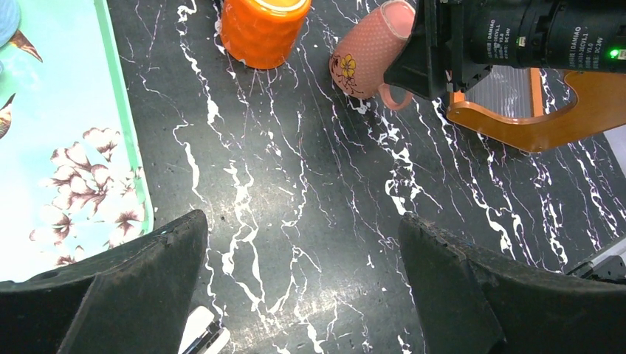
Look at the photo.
(1) If the robot picked up the green tray @ <66, 110>, would it need to carry it left or right to reach the orange mug?
Solution: Right
(2) Against the orange mug, is the green tray @ <66, 110> down or up in the picture?
Solution: Down
(3) Will moving the gripper forward by 40 centimeters overshoot the orange mug at the fingertips?
Solution: Yes
